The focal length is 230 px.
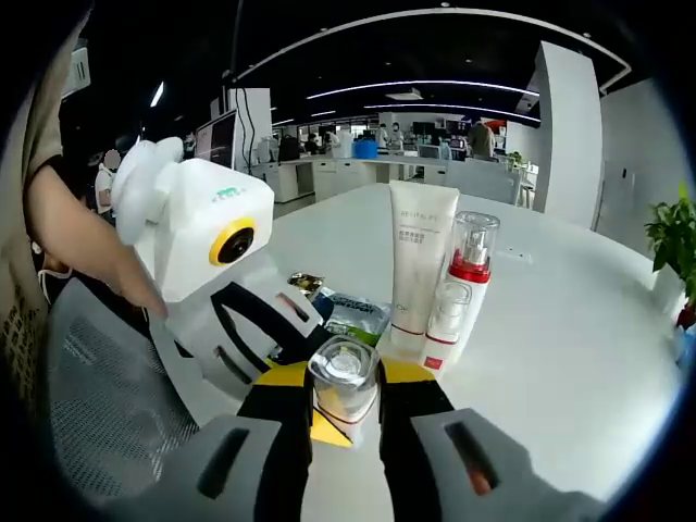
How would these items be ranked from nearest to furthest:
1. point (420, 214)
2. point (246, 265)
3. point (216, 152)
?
point (246, 265)
point (420, 214)
point (216, 152)

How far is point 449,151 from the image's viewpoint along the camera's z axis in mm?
3069

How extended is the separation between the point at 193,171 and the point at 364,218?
61.0 cm

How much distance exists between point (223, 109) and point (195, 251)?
783mm

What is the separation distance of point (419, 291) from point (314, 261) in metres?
0.282

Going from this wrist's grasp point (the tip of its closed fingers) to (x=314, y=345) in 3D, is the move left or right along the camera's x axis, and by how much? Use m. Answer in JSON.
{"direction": "left", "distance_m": 0.032}

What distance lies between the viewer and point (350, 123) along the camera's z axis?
15.892ft

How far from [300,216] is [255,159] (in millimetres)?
3708

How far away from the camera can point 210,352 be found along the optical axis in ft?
0.326

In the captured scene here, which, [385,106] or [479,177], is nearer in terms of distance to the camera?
[479,177]

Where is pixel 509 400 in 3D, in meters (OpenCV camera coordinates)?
(0.174, 0.151, 0.162)

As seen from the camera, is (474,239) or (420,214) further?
(420,214)

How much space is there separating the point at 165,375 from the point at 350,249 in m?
0.422

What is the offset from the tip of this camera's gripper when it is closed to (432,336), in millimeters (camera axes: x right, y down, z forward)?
(57, 6, 38)

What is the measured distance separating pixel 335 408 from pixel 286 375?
3.7 centimetres

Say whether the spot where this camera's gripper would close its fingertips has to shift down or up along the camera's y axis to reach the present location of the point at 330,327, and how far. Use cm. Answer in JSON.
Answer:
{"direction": "down", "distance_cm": 3.3}

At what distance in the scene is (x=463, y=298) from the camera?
0.149 m

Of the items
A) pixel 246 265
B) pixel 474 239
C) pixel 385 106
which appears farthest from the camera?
pixel 385 106

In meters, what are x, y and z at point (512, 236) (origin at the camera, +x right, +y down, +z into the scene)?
(0.467, -0.066, 0.517)

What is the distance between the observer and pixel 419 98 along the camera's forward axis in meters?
4.265

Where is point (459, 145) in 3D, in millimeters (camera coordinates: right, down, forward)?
(2236, -2274, 3722)

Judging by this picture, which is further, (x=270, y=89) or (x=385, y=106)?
(x=385, y=106)

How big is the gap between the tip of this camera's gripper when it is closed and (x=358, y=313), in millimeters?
185

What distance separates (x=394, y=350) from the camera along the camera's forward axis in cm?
24.9

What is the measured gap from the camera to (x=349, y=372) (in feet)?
0.330

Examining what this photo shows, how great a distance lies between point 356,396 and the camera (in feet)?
0.323

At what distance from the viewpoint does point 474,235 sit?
162 millimetres
